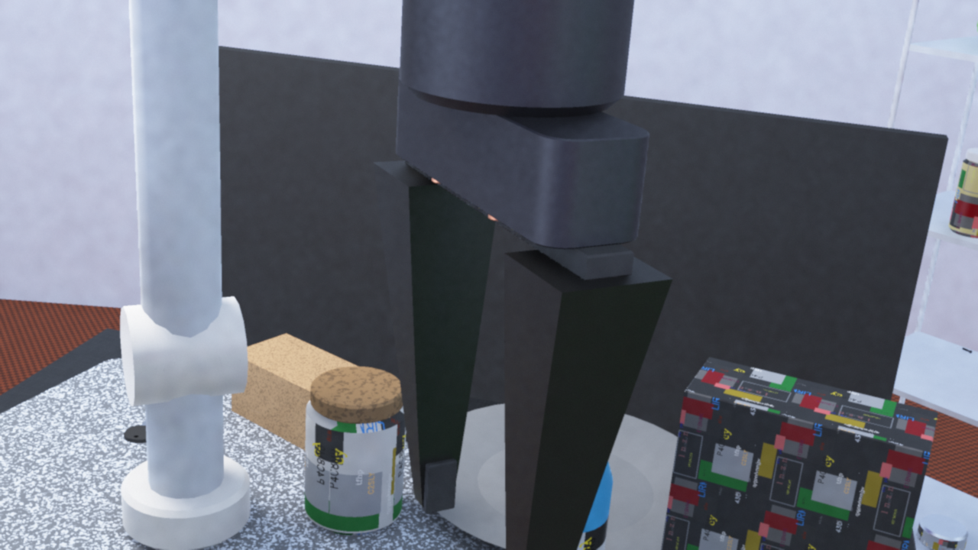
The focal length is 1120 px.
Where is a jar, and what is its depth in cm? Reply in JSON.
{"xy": [354, 451], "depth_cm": 82.2}
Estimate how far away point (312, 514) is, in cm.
85.6
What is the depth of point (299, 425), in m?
0.96
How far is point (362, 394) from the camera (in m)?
0.83
